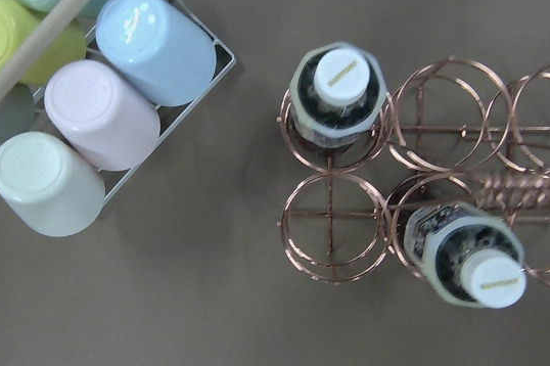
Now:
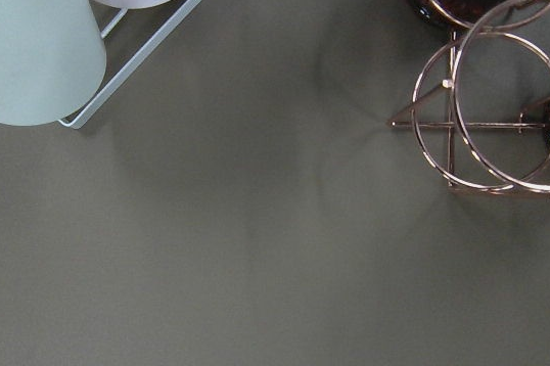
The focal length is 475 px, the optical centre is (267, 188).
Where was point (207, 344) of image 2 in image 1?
out of view
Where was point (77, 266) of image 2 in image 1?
[32, 347]
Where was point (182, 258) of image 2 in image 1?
[97, 342]
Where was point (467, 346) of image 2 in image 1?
out of view
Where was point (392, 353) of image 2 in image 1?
out of view
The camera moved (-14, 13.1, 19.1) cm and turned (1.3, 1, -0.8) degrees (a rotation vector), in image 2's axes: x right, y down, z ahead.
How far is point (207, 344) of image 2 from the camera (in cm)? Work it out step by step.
In image 1: out of view, so can't triangulate
Depth by eye ≈ 32.6 cm
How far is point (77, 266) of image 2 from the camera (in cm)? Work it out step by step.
In image 1: (32, 347)
Lens distortion: small
Corrected for the turn = (32, 347) rotated by (-1.3, -1, 0.8) degrees = (17, 357)
Parallax in y = 357 - 266 = 91 px
Pixels from centre = 357 - 188 = 169 px
Depth = (focal length * move down - pixels from centre * move ahead) / parallax = (475 * 13.1 - 169 * 19.1) / 91 = (6222.5 - 3227.9) / 91 = 2994.6 / 91 = 32.9 cm
